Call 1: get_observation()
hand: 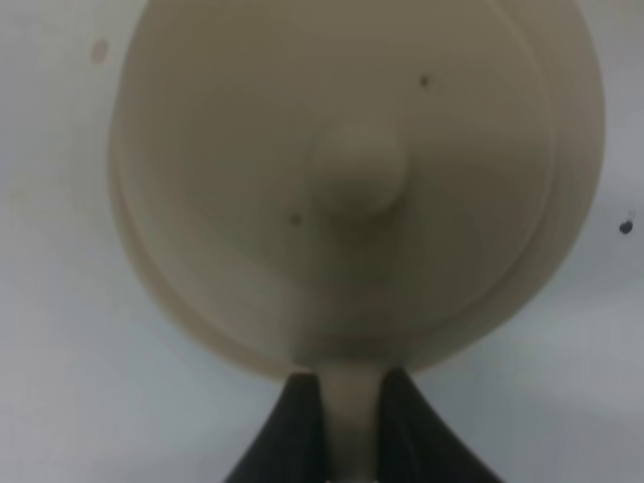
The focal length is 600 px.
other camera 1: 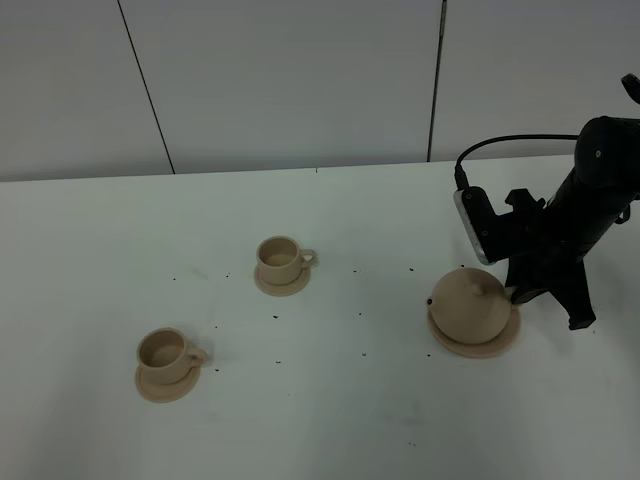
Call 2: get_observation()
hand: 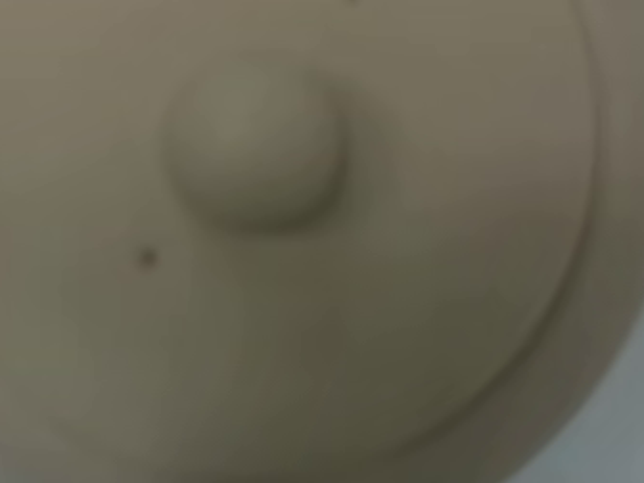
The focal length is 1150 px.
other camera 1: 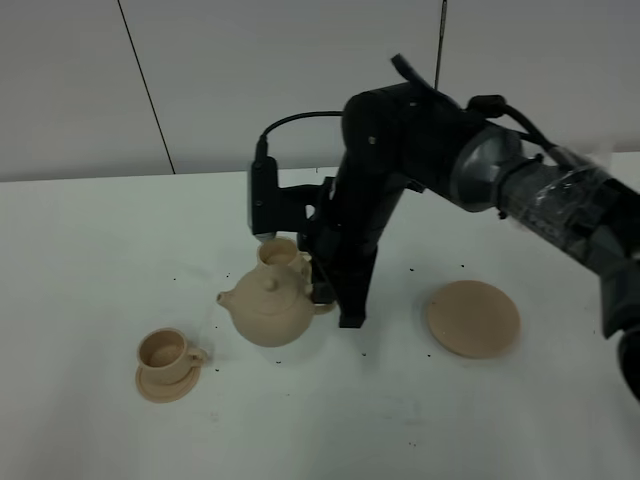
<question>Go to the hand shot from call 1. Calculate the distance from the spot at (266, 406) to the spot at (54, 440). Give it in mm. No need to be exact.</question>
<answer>53 millimeters.</answer>
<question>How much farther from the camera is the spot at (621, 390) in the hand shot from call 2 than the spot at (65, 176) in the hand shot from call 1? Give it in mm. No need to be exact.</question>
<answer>106 millimeters.</answer>
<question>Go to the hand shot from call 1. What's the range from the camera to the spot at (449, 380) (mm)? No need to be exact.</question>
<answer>167 millimeters.</answer>
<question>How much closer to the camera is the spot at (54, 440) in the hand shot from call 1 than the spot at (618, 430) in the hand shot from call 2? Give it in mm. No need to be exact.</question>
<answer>94 millimeters.</answer>
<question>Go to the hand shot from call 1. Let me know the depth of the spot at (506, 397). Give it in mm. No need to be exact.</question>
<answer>172 millimeters.</answer>
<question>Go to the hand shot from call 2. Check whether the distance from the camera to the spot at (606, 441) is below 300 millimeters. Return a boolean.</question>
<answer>True</answer>
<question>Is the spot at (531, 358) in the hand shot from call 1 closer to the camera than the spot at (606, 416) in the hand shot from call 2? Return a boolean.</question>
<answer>True</answer>
